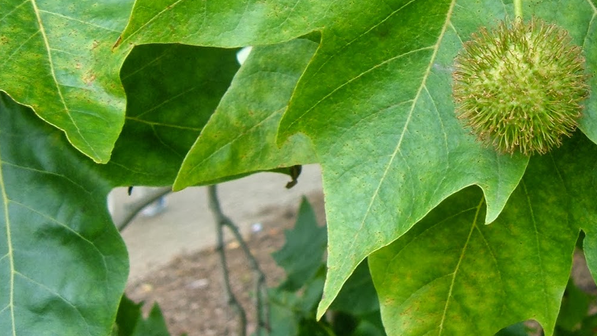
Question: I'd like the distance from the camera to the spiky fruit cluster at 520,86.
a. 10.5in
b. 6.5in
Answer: a.

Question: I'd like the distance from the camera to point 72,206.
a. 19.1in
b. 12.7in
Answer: b.

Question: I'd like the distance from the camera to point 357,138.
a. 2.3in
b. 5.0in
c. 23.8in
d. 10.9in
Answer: d.

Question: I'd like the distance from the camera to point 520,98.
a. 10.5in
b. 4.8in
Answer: a.

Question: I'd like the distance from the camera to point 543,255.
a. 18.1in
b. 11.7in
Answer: b.

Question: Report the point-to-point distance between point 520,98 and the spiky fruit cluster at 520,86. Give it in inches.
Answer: 0.1in

